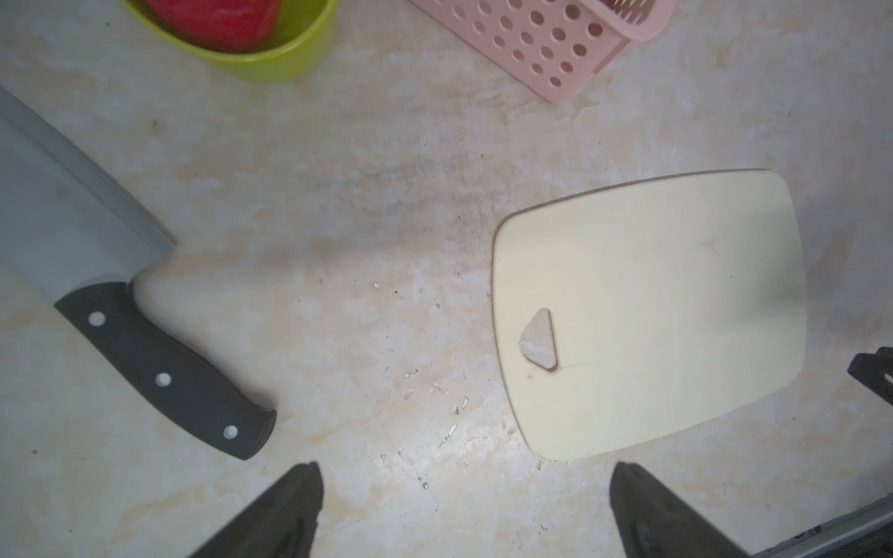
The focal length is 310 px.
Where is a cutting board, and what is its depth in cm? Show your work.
Location: (662, 268)
Opposite edges: (623, 186), (681, 429)
Span in the image = sqrt((681 - 623)**2 + (429 - 186)**2) = 250 px
Real span ~ 19.6 cm
Distance = focal length * real span / span in the image = 310 * 19.6 / 250 = 24.3 cm
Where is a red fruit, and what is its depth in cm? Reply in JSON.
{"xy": [230, 26], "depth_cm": 15.3}
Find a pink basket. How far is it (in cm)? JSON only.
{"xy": [550, 41], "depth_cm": 18.0}
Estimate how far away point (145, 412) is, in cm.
19.4
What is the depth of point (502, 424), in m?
0.235
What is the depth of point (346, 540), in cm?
21.8
